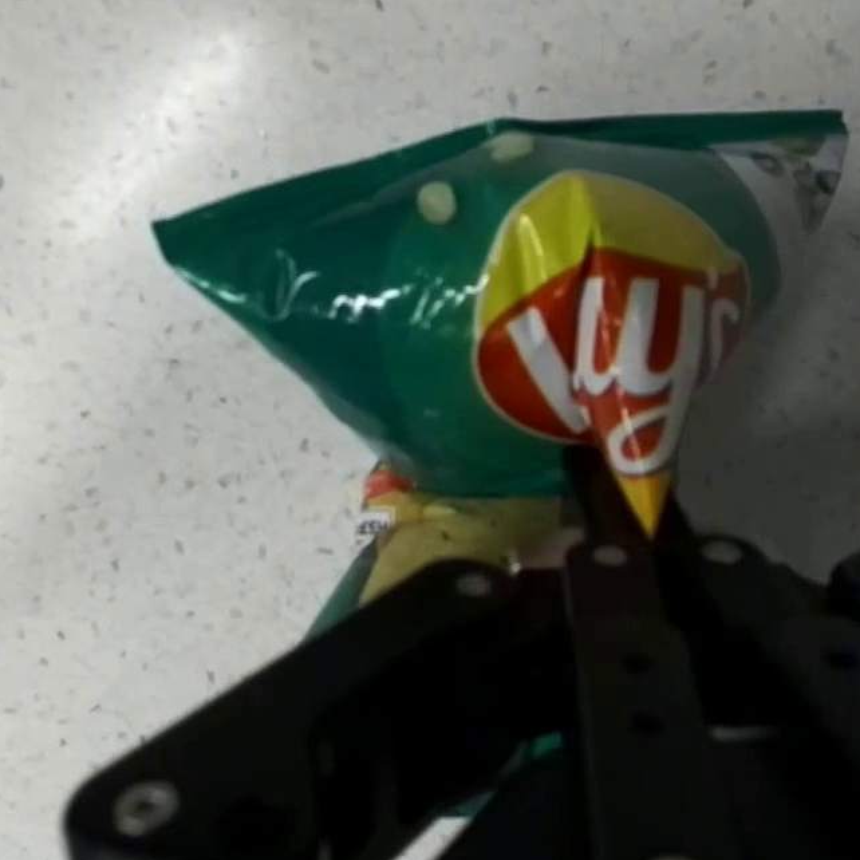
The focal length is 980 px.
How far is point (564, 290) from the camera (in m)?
0.133
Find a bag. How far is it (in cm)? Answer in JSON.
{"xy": [383, 323], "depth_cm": 14.0}
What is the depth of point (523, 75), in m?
0.210
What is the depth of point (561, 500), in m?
0.159
